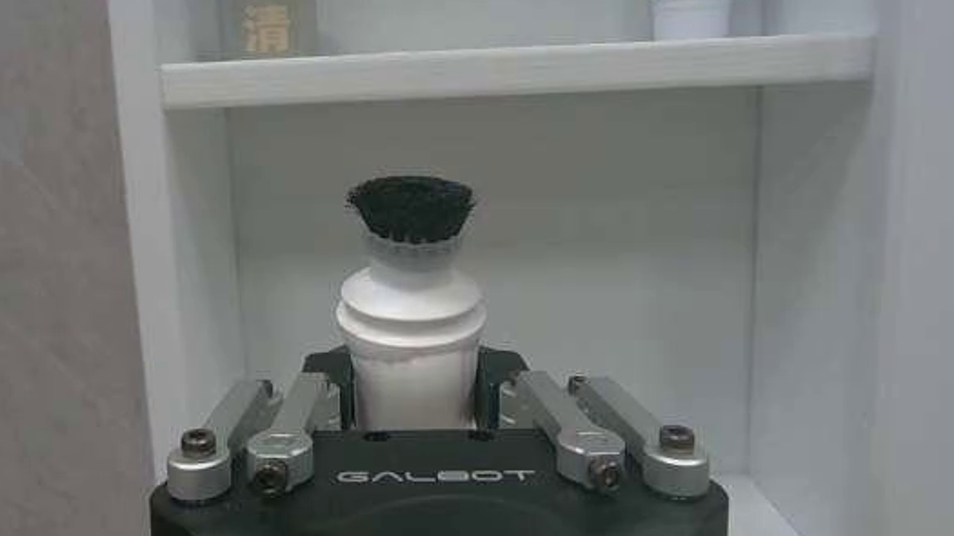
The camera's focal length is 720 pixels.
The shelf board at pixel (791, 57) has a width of 1.6 cm.
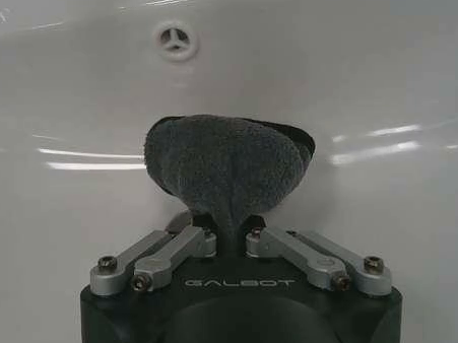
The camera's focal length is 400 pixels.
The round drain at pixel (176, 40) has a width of 2.5 cm.
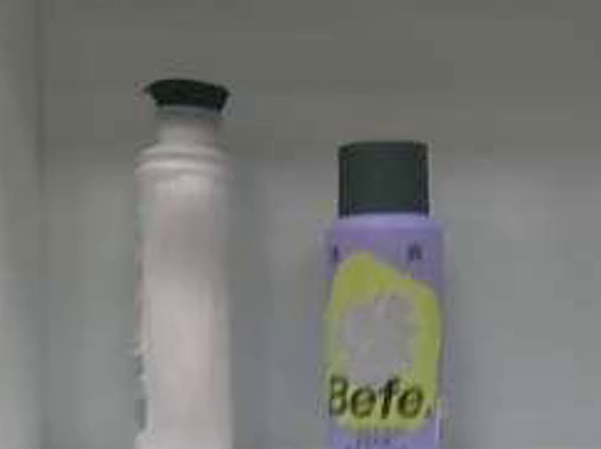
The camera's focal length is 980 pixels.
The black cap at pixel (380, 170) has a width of 3.2 cm.
